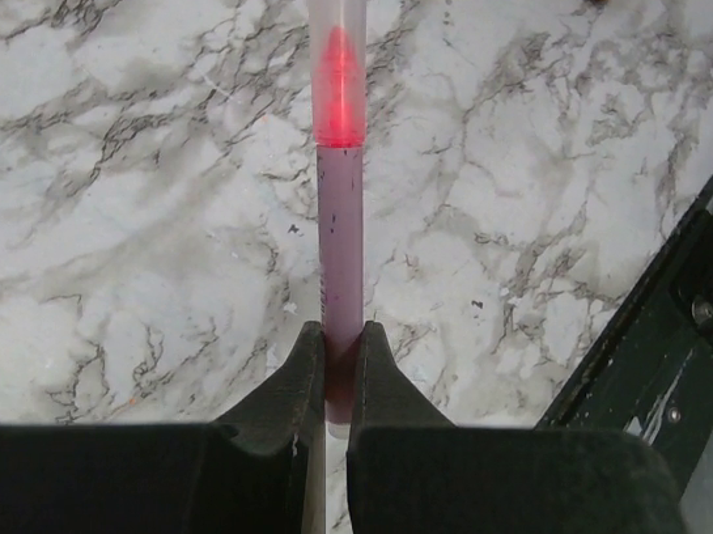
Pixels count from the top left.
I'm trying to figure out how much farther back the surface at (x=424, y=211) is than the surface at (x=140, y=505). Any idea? 31.7 cm
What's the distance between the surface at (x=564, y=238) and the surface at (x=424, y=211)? 12.8 cm
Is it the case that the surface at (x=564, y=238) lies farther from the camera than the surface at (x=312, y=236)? Yes
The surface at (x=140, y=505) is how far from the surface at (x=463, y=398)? 32.4 cm
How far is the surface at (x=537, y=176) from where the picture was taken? 39.7 cm
